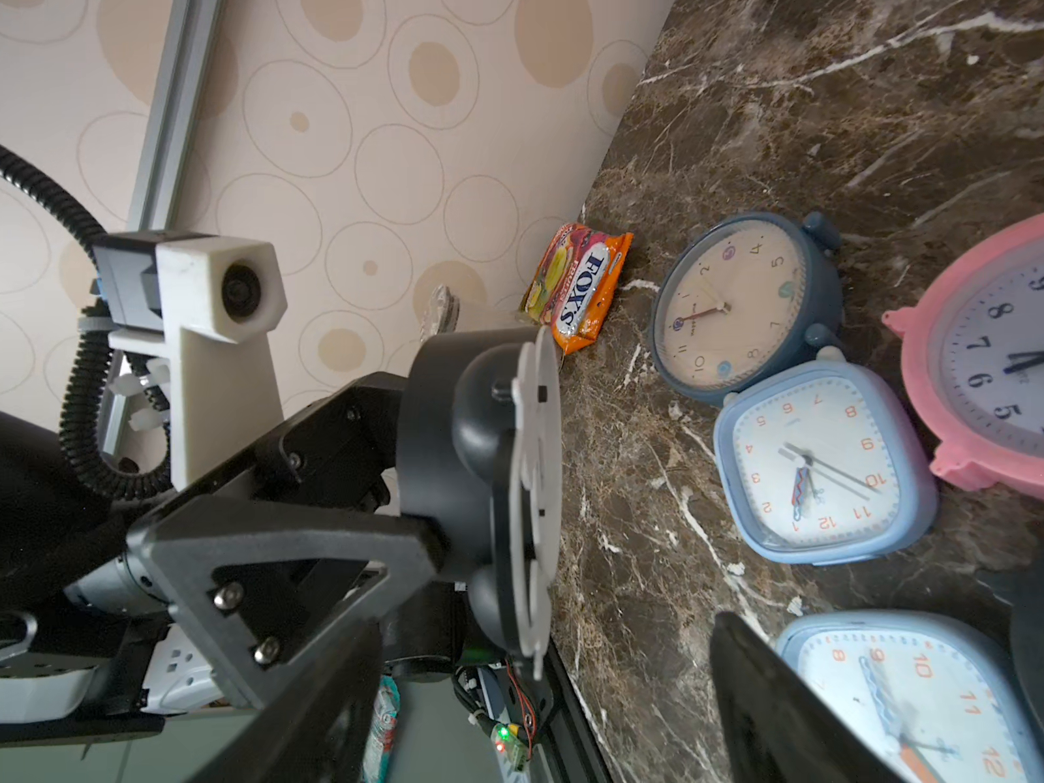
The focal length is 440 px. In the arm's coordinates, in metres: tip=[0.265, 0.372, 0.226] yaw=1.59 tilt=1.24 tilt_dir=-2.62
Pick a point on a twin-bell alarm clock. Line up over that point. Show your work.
Twin-bell alarm clock: at (1035, 333)
Where the gripper would land: (898, 649)
Error right in the picture ≈ 0.085 m
Error up in the picture ≈ 0.105 m
Picture right, in the arm's axes = (cos(yaw), sin(yaw)) = (cos(1.59), sin(1.59)) = (-0.019, 1.000)
Picture up, in the arm's axes = (-sin(yaw), cos(yaw)) = (-1.000, -0.019)
Move = error right × picture right + error up × picture up = 0.085 × (-0.019, 1.000) + 0.105 × (-1.000, -0.019) = (-0.107, 0.083) m
Goal = tip + move = (0.265, 0.372) + (-0.107, 0.083) = (0.158, 0.455) m
Length of the move = √((-0.107)² + 0.083²) = 0.135 m
Lined up before moving (within 0.02 m)? 0.135 ≥ 0.02, so no
